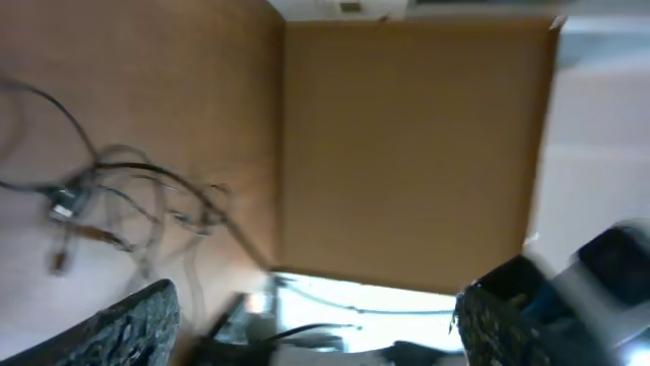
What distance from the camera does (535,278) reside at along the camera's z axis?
0.242m

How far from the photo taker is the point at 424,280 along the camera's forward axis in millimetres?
1100

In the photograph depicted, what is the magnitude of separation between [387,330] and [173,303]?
1.199 meters

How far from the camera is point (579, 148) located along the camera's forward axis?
201.3 centimetres

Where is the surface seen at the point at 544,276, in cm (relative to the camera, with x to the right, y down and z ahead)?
(15.9, 6.7, 23.8)

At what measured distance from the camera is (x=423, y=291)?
1.107m

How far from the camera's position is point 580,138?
1.999m

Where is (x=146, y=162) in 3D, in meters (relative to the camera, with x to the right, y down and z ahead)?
(-0.246, -0.030, 0.451)

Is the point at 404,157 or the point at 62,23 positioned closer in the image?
the point at 62,23

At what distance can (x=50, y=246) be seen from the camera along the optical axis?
1.055ft

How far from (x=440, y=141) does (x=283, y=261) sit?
0.664m

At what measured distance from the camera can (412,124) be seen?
3.387 ft

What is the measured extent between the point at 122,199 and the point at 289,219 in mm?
750

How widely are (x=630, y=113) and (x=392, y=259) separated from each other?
1.861 meters

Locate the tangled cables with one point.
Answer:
(112, 193)

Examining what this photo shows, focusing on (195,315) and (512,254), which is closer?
(195,315)

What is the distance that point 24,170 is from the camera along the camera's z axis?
29.2 cm
